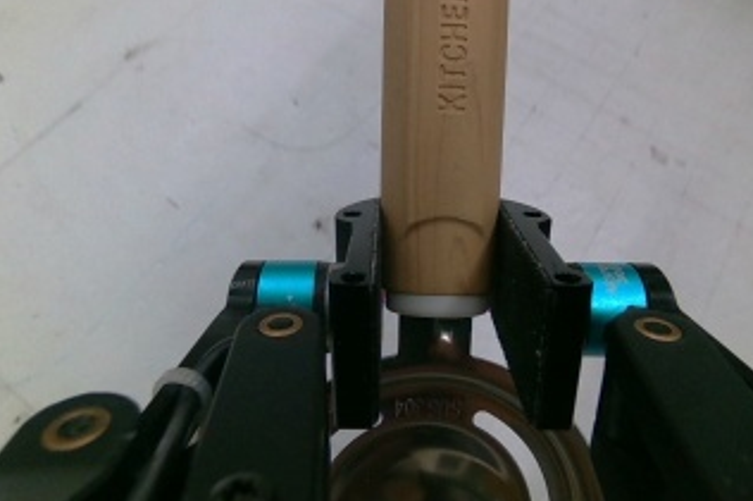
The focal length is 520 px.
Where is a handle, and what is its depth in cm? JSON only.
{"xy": [439, 110], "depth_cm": 9.4}
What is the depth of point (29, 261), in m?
0.183
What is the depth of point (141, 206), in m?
0.195
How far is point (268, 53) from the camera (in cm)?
23.0
